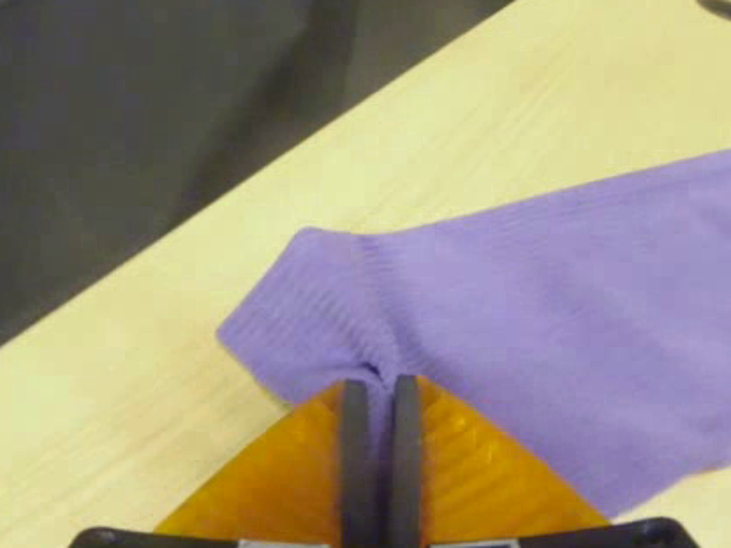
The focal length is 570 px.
- deeper of the surface at x=635, y=32 and the surface at x=328, y=81: The surface at x=328, y=81.
- distance from the surface at x=635, y=32 to the surface at x=536, y=423: 11.7 inches.
- the surface at x=671, y=185 ↔ the surface at x=328, y=81 distance: 30.8 inches.
- additional distance the surface at x=671, y=185 beyond the surface at x=536, y=423: 2.4 inches.
